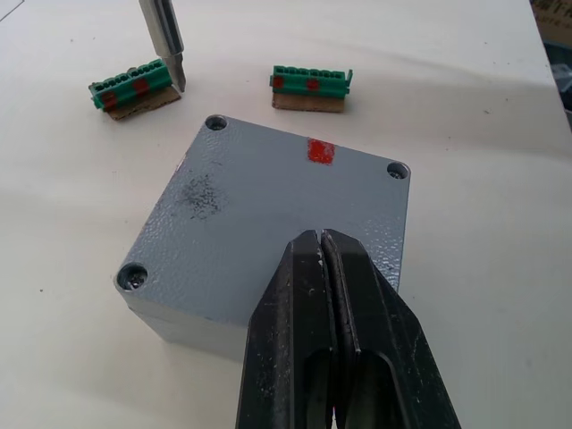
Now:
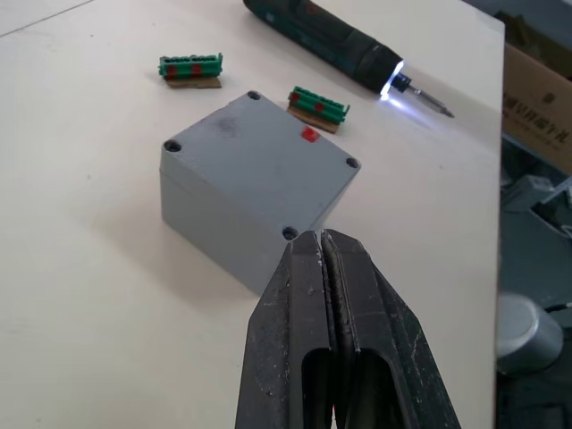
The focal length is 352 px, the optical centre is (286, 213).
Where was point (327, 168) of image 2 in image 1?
[364, 202]
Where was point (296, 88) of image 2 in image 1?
[276, 68]
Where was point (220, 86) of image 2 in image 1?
[179, 96]
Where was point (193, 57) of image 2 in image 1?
[132, 71]
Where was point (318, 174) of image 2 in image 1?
[355, 219]
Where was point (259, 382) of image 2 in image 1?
on the gripper
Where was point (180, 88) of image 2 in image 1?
[129, 118]
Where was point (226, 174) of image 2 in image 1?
[218, 274]
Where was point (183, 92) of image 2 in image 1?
[134, 121]
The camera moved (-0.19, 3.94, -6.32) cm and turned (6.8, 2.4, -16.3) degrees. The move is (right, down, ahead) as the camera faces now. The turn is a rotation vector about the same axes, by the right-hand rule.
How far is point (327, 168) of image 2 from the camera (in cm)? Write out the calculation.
Same point in image 1: (364, 202)
Lens distortion: small
Corrected for the turn = (364, 202) rotated by (-6.8, -2.4, 16.3) degrees = (343, 263)
Shift in y = 263 − 168 = 95 px
Pixels from centre = 263 − 213 = 50 px
Depth = (focal length × move down − pixels from centre × move ahead) ÷ shift = (352 × 3.94 − 50 × (-6.32)) ÷ 95 = (1386.88 − (-316)) ÷ 95 = 1702.88 ÷ 95 = 17.9 cm
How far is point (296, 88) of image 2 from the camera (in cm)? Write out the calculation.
Same point in image 1: (276, 68)
Lens distortion: small
Corrected for the turn = (276, 68) rotated by (-6.8, -2.4, 16.3) degrees = (296, 115)
Shift in y = 115 − 88 = 27 px
Pixels from centre = 115 − 213 = -98 px
Depth = (focal length × move down − pixels from centre × move ahead) ÷ shift = (352 × 3.94 − (-98) × (-6.32)) ÷ 27 = (1386.88 − 619.36) ÷ 27 = 767.52 ÷ 27 = 28.4 cm
